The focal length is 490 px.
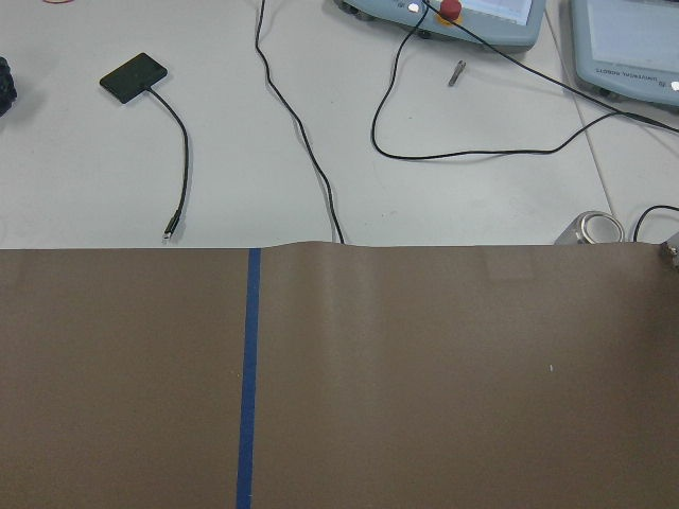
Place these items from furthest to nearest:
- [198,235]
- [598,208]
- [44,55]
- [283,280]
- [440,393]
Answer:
[44,55] > [598,208] > [198,235] > [283,280] > [440,393]

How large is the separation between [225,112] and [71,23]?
0.277 m

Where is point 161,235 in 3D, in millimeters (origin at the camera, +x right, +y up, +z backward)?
(-197, 23, -546)

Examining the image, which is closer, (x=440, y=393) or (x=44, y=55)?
(x=440, y=393)

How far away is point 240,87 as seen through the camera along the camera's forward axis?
0.650 m

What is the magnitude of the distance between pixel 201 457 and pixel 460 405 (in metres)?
0.194

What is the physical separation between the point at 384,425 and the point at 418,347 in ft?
0.220

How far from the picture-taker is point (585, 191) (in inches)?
23.71

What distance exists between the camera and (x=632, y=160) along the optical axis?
0.628m

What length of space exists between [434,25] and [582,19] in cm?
21.6

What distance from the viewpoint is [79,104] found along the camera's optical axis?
2.043ft

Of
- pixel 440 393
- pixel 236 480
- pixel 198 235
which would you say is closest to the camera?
pixel 236 480

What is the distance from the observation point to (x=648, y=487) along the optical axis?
1.163 feet

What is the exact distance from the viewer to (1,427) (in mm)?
351

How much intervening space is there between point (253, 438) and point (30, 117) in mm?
510

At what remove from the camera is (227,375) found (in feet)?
1.232

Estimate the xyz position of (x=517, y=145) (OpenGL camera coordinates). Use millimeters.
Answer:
(227, 142, -630)

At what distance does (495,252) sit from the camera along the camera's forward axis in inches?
17.08

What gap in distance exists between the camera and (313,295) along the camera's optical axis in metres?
0.407

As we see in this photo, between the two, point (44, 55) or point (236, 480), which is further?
point (44, 55)

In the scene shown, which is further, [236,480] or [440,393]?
[440,393]

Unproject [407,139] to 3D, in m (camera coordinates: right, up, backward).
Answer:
(0.087, 0.149, -0.625)

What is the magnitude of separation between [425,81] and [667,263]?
38.2cm
